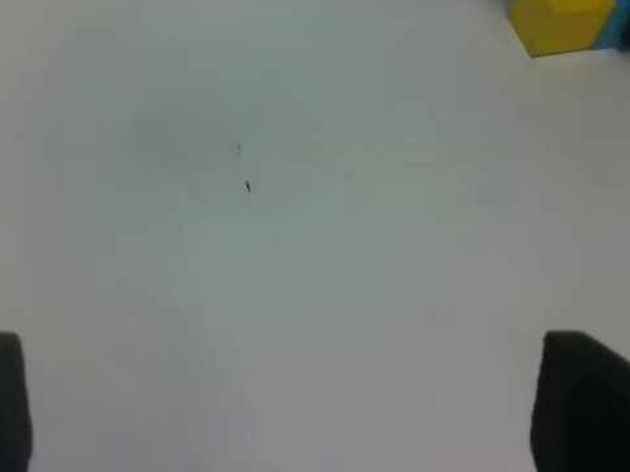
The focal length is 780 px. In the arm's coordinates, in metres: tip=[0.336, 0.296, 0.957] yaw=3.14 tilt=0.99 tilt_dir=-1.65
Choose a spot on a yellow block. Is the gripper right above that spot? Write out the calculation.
Yellow block: pixel (560, 7)
Where the gripper would land: below the image
Error right in the image ~ 0.185 m
Error up in the image ~ 0.275 m
Image right, in the arm's axes = (cos(yaw), sin(yaw)) = (cos(3.14), sin(3.14)) = (-1.000, 0.002)
Image up, in the arm's axes = (-sin(yaw), cos(yaw)) = (-0.002, -1.000)
Move = error right * image right + error up * image up = 0.185 * (-1.000, 0.002) + 0.275 * (-0.002, -1.000) = (-0.186, -0.275) m
Goal = tip + move = (0.336, 0.296) + (-0.186, -0.275) = (0.150, 0.021) m
Distance to move = sqrt((-0.186)**2 + (-0.275)**2) = 0.332 m
Lined up (within 0.02 m)? 0.332 >= 0.02, so no
